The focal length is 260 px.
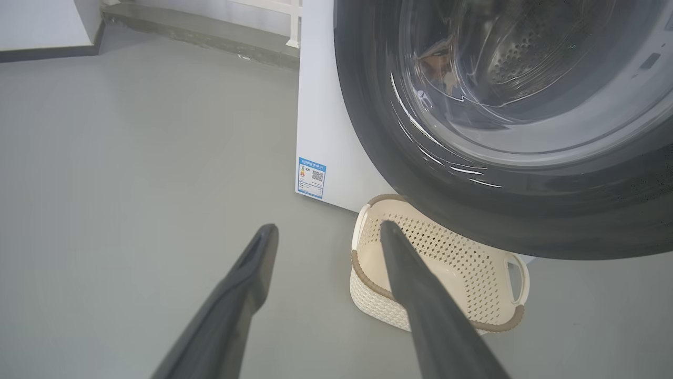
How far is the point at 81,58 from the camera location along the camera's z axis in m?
0.964

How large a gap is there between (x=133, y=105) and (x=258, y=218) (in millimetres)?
602

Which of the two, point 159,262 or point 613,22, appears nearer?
point 613,22

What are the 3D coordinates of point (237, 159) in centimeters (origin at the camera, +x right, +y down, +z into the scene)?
(-26.2, -6.2, 68.5)

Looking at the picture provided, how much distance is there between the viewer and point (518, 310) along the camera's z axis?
1.225 feet

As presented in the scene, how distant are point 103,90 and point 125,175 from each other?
0.452 metres

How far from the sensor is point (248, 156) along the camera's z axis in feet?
2.289

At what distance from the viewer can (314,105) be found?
44.9 centimetres

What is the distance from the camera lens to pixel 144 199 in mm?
549

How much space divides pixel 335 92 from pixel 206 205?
0.371 meters

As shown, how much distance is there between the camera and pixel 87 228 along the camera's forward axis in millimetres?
481

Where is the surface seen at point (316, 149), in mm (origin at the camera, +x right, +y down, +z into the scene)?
(-38, -66, 508)

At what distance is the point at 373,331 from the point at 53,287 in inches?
21.05

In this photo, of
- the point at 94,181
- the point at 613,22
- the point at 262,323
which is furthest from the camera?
the point at 94,181

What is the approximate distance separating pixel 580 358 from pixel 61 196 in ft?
3.476

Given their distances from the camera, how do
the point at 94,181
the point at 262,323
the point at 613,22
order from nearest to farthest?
1. the point at 613,22
2. the point at 262,323
3. the point at 94,181

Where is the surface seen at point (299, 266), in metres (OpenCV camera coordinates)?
(-0.070, 0.161, 0.496)

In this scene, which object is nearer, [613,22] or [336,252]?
[613,22]

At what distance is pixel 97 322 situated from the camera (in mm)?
379

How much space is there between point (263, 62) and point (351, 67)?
91.0 cm

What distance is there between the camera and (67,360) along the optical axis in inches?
13.27

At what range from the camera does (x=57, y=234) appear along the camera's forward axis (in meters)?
0.463
